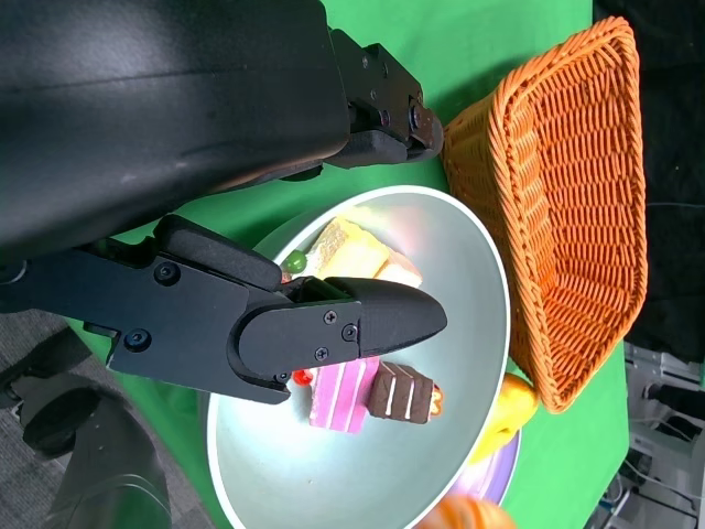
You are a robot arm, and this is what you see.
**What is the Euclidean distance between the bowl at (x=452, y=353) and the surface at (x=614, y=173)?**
0.251 metres

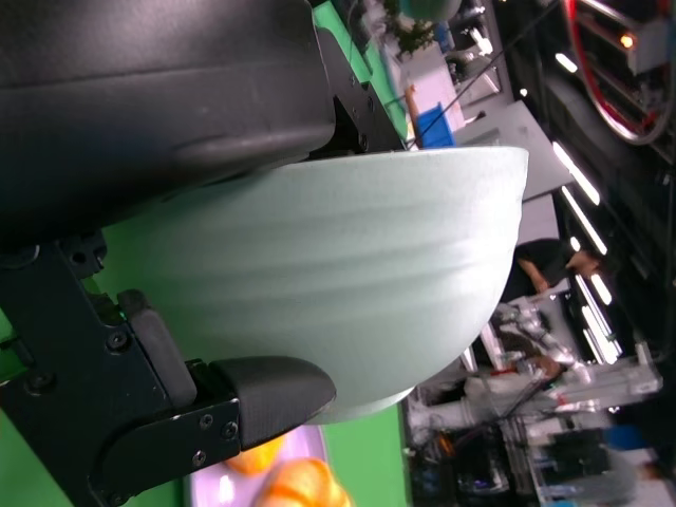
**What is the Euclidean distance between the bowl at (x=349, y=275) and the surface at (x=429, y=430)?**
3.232 metres

